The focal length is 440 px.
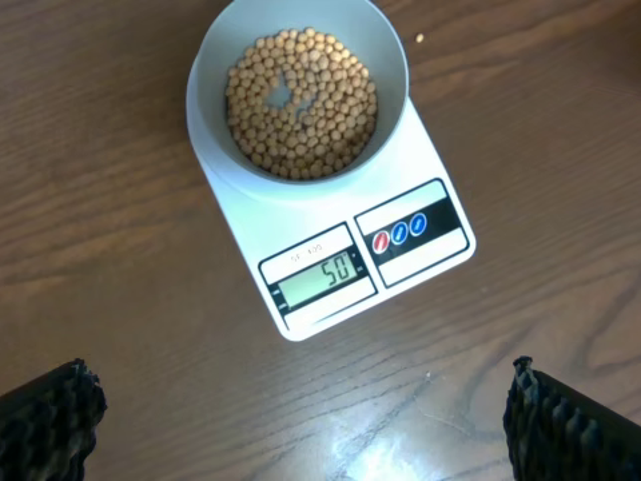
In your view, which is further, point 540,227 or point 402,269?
point 540,227

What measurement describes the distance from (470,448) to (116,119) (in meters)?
0.353

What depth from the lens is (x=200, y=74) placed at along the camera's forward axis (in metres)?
0.240

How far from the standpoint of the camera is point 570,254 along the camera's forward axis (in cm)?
32.6

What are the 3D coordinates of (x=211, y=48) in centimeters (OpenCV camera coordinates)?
(-6.2, -10.9, 24.5)

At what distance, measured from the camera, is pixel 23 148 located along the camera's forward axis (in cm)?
31.3

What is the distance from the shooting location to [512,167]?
1.078 feet

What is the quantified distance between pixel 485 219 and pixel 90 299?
295 millimetres

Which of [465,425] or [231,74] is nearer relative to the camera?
[231,74]

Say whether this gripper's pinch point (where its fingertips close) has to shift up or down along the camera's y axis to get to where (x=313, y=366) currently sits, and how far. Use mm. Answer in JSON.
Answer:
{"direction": "down", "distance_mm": 57}

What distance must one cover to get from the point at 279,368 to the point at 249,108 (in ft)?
0.587

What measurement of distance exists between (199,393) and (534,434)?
0.860 feet

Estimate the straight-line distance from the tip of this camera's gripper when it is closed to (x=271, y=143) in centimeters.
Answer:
20.0

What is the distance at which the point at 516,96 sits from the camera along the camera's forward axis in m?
0.333

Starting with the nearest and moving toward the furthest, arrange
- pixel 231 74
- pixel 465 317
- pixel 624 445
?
pixel 624 445 < pixel 231 74 < pixel 465 317

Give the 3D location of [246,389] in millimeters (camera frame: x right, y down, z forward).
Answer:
(-53, 106, 308)

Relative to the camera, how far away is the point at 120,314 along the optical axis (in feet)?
1.009

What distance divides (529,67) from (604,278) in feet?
0.554

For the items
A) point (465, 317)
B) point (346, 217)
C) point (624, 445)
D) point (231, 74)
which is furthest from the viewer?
point (465, 317)

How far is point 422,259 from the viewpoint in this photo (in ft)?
0.996

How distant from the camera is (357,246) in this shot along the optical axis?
29.9 cm

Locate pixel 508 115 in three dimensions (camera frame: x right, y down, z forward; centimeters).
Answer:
(14.2, -9.5, 33.1)

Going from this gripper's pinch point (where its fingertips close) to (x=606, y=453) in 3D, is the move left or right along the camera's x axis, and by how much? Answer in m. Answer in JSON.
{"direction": "right", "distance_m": 0.049}

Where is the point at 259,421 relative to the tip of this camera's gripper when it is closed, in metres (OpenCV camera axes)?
(-0.040, 0.095, 0.211)

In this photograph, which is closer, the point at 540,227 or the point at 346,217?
the point at 346,217

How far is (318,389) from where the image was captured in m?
0.310

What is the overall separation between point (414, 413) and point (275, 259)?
5.87 inches
